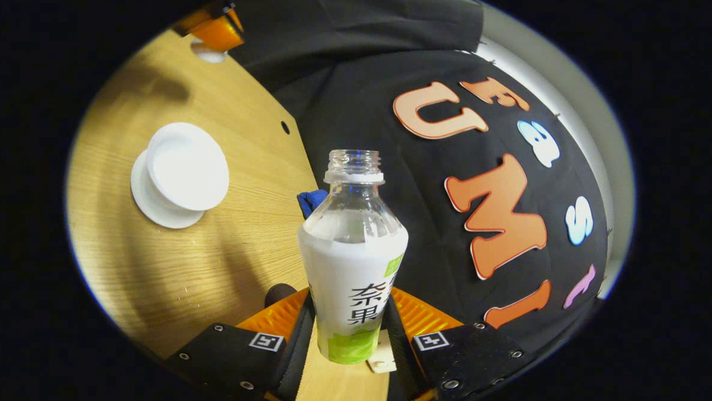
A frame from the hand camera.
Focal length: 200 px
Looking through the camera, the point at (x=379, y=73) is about 66.2 cm away.
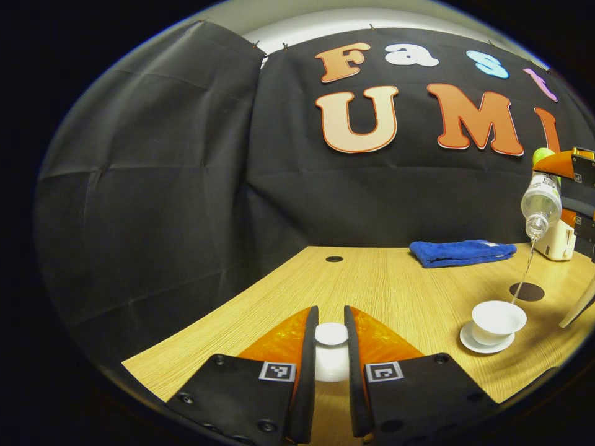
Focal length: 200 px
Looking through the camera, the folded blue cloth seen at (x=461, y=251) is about 44.5 cm away.
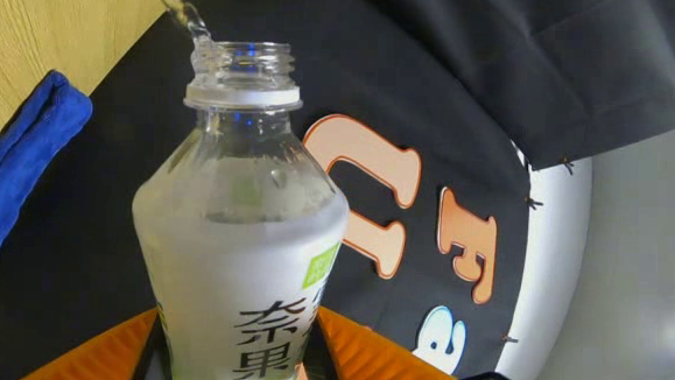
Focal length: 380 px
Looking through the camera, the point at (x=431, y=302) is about 92.8 cm away.
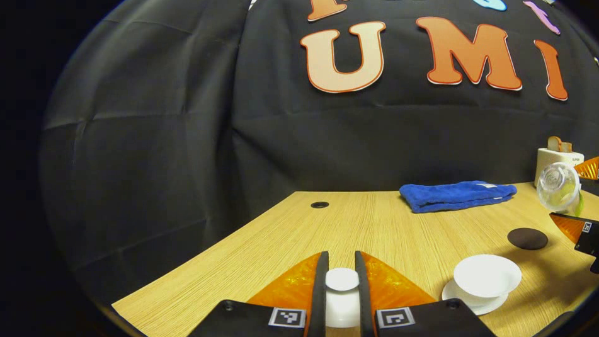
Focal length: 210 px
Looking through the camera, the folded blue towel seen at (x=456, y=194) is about 43.6 cm away.
